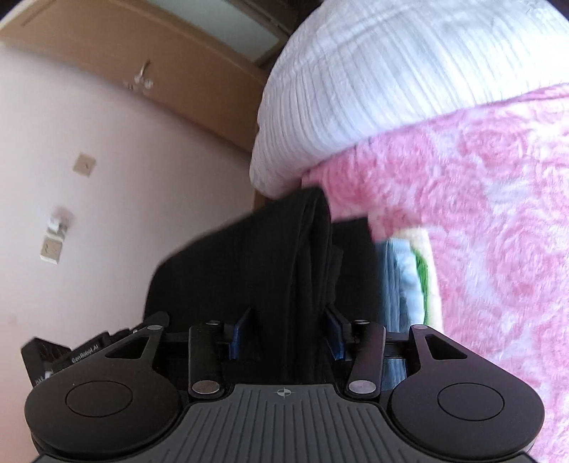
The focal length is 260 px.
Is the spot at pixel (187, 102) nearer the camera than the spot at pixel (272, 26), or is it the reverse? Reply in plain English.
The closer one is the spot at pixel (187, 102).
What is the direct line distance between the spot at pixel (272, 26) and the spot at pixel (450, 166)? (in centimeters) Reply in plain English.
Approximately 295 centimetres.
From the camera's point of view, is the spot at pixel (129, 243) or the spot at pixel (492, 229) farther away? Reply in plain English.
The more distant is the spot at pixel (129, 243).
